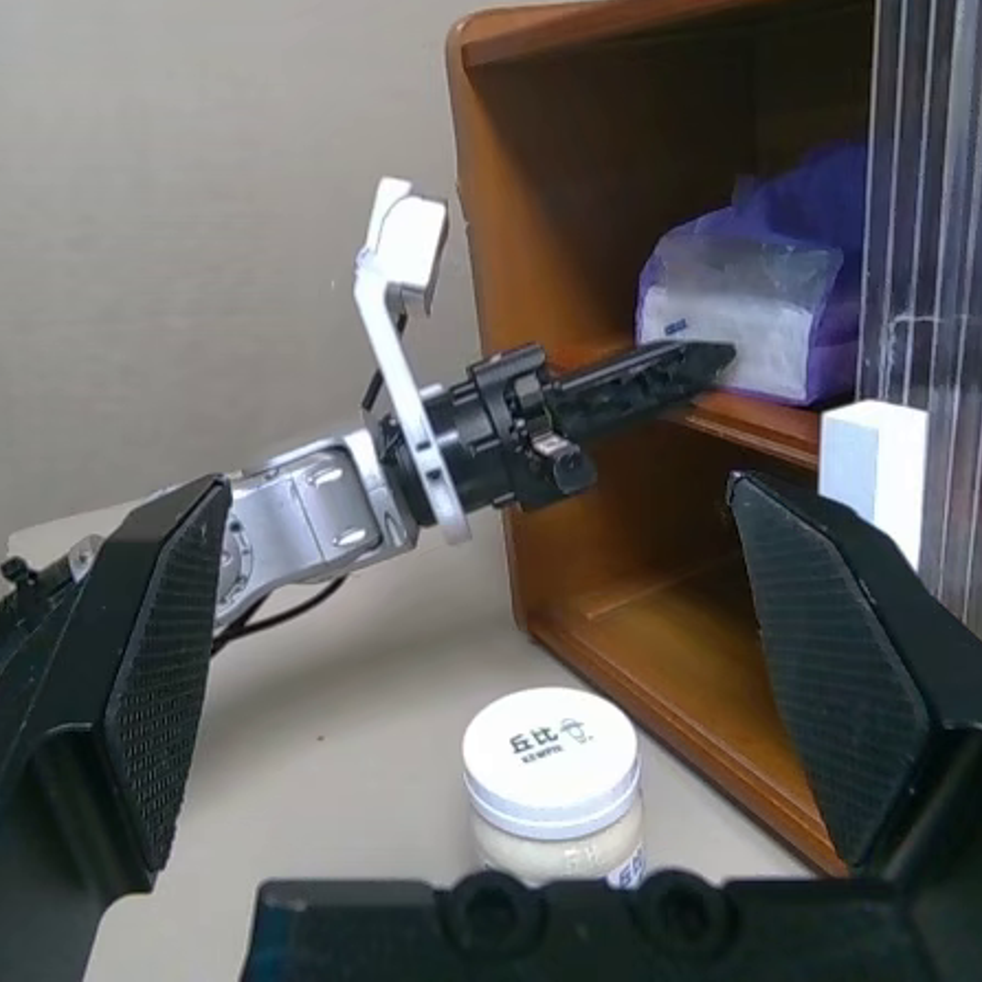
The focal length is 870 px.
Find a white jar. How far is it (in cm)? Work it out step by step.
Pixel: (550, 756)
Endpoints: (470, 793), (639, 784)
Apparent size = sqrt((639 - 470)**2 + (793 - 784)**2) = 169 px
True size ~ 4.7 cm
Depth = focal length * true size / apparent size = 870 * 4.7 / 169 = 24.2 cm
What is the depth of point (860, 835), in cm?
7.7
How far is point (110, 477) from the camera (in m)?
0.902
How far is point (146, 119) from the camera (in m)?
0.819
